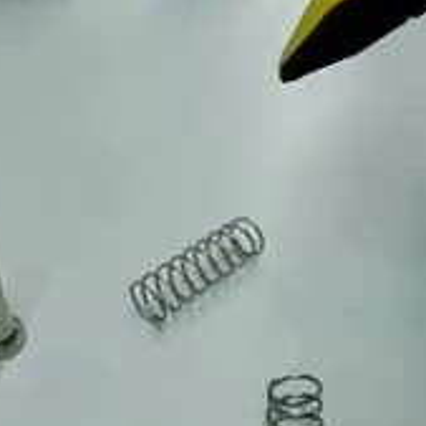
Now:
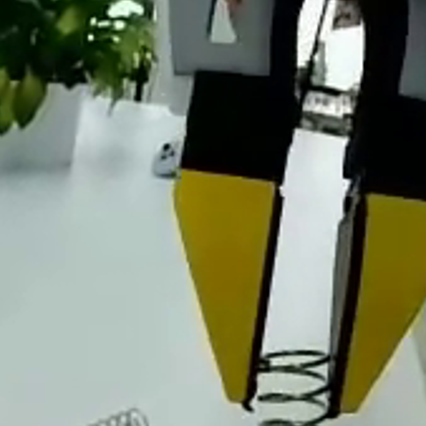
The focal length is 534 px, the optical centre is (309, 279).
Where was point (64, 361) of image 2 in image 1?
[122, 170]
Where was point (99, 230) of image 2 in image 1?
[127, 23]
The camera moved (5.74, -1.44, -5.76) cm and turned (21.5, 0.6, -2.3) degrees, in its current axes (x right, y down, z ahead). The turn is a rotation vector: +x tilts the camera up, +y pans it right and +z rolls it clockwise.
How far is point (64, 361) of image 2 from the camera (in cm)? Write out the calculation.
Match in image 1: (122, 170)
Lens distortion: too large to triangulate
Depth ≈ 29.3 cm
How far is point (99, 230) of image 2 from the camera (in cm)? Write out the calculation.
Match in image 1: (127, 23)
Lens distortion: too large to triangulate
Depth ≈ 51.1 cm
